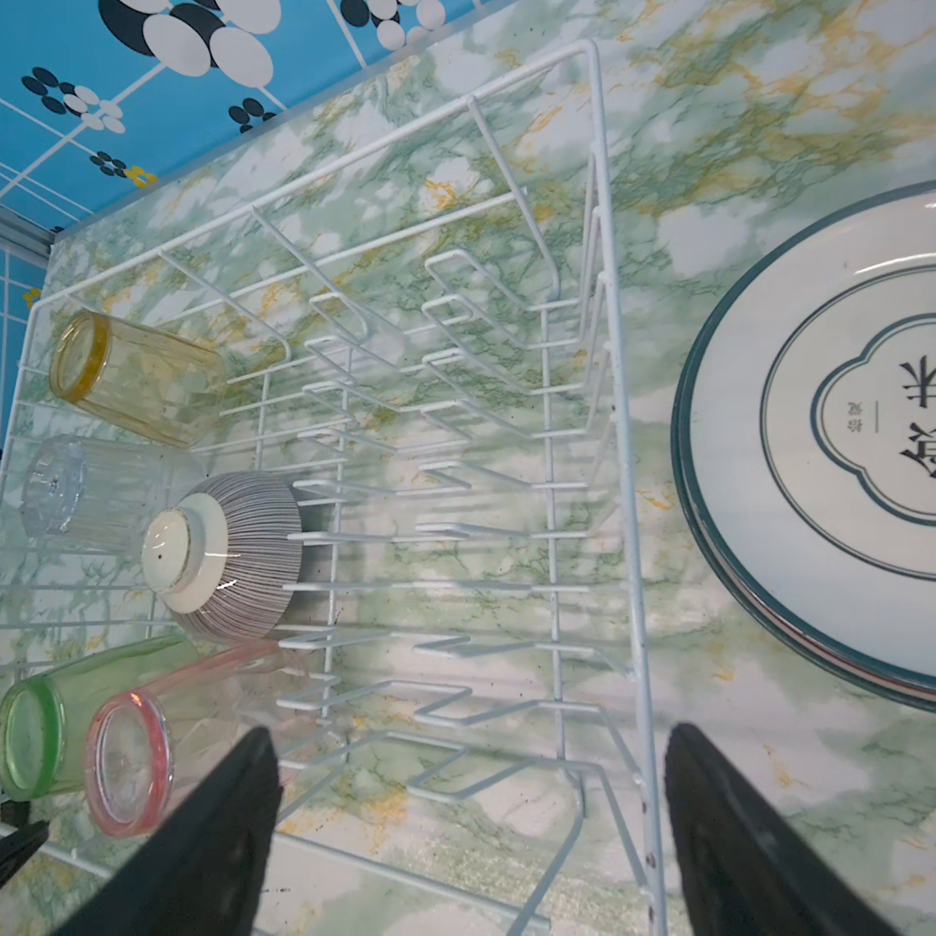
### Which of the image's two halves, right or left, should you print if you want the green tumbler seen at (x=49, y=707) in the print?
Left.

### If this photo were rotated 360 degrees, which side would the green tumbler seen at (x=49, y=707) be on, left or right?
Left.

